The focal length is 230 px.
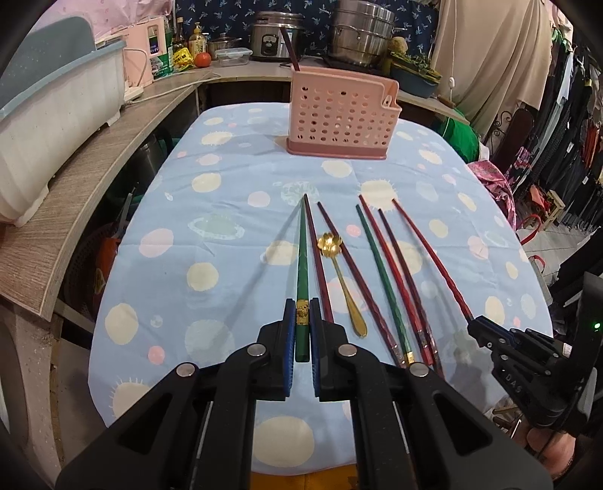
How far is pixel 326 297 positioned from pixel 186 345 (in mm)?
144

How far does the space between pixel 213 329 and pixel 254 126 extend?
1.335 ft

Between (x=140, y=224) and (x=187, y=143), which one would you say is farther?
(x=187, y=143)

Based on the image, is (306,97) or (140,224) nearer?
(140,224)

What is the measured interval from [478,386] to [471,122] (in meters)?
1.650

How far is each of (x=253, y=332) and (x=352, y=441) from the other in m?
0.138

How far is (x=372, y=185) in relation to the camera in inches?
13.37

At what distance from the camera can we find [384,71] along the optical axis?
785 millimetres

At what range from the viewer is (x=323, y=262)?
253 millimetres

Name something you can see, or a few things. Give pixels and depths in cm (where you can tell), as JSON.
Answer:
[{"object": "gold spoon", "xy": [341, 279], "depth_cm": 24.3}, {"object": "green chopstick", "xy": [301, 260]}, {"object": "grey-lidded bin", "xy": [56, 98]}, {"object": "pink basket", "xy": [341, 117], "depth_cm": 32.4}]

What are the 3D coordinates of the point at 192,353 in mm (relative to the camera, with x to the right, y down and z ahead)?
(-101, 100, 179)

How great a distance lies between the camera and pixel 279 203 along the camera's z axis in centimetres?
30.0

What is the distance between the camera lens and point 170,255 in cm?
23.6

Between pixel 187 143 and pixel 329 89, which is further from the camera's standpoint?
pixel 187 143

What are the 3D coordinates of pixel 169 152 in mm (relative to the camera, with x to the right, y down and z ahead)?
(-446, -307, 640)

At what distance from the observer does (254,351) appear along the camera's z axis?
7.3 cm

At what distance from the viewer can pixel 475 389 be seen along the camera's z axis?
0.545 ft

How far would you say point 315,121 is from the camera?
1.095ft
